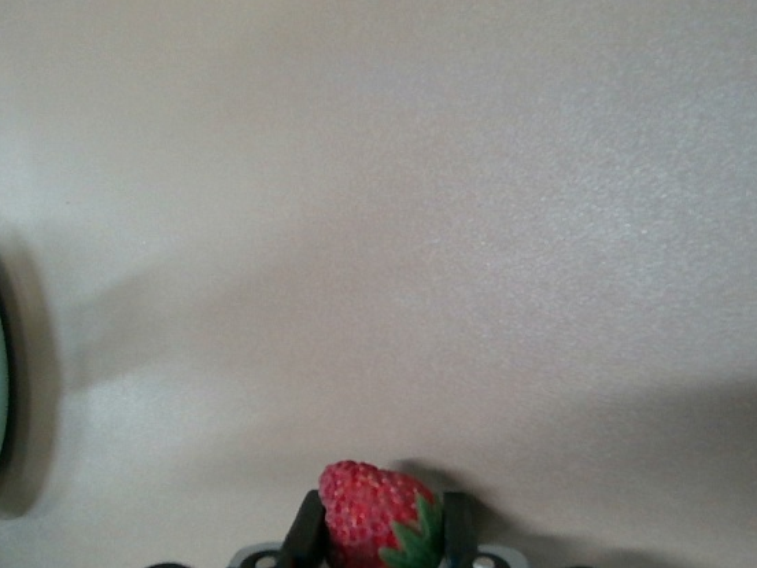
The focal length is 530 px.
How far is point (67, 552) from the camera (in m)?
0.276
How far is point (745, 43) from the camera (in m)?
0.110
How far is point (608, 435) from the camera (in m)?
0.128
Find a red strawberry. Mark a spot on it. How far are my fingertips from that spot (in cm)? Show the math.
Where the fingertips would meet: pixel (390, 523), depth ≈ 16.4 cm
Red strawberry: pixel (381, 512), depth ≈ 13.5 cm
Ahead = object depth - fingertip depth = 13.5 - 16.4 = -2.9 cm
Right of the fingertips ≈ 0.0 cm
Down from the fingertips ≈ -1.3 cm
Straight-line distance = sqrt(ahead^2 + right^2 + down^2) = sqrt((-2.9)^2 + 0.0^2 + (-1.3)^2) = 3.2 cm
